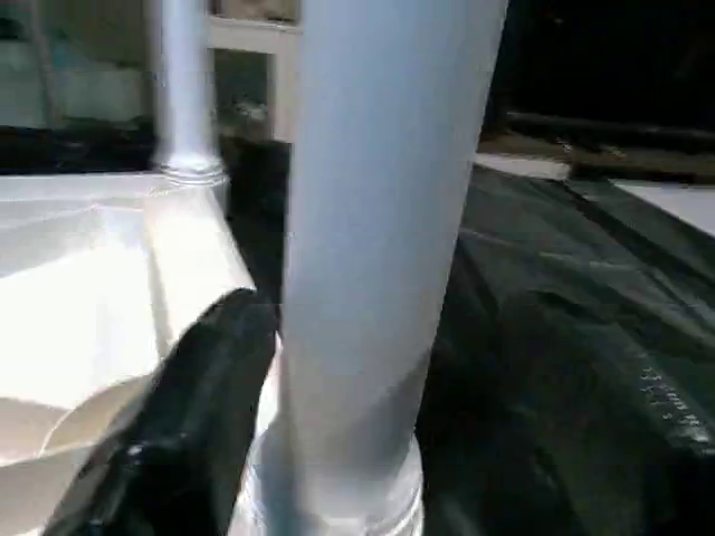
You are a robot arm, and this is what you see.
Depth reading at the spot at column 196, row 375? Tell me briefly.
Roughly 5.4 centimetres from the viewpoint.
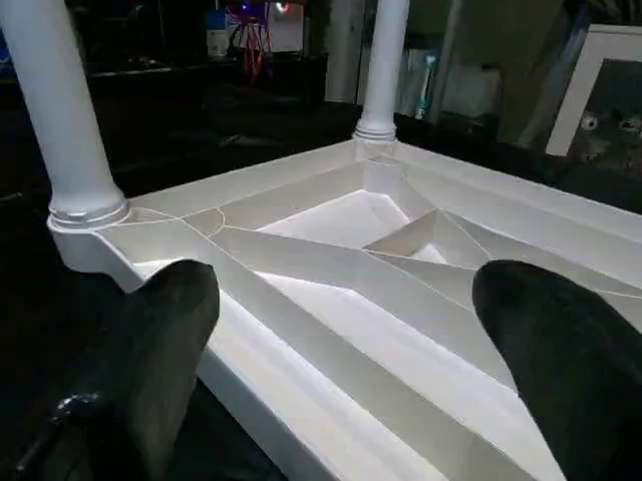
Depth reading at the spot at column 170, row 420? Tell me briefly.
Roughly 7.4 centimetres from the viewpoint.
